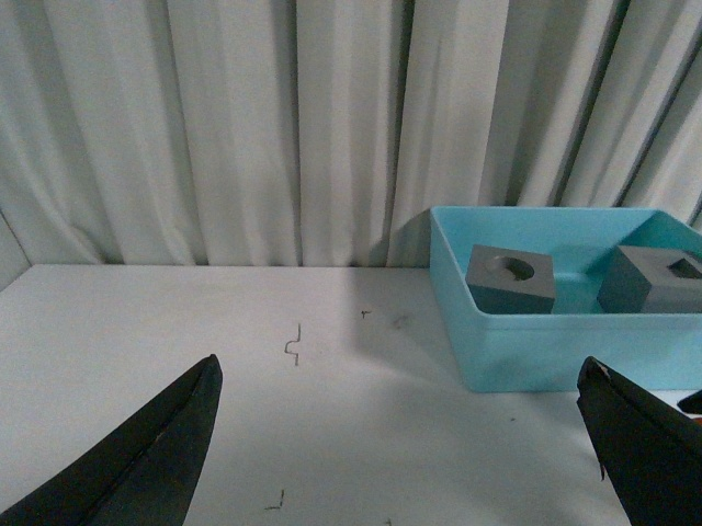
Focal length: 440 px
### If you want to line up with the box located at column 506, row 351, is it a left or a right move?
Right

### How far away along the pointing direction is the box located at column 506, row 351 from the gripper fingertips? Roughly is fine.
23 centimetres

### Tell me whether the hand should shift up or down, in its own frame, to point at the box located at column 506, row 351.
Down

